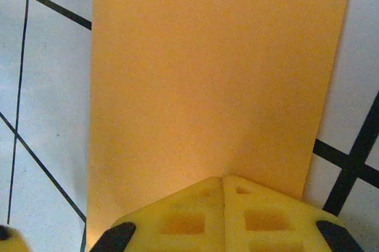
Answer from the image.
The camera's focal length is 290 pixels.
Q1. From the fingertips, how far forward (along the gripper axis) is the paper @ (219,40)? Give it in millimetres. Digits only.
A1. 19

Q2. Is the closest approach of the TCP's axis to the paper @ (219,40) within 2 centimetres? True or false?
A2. false

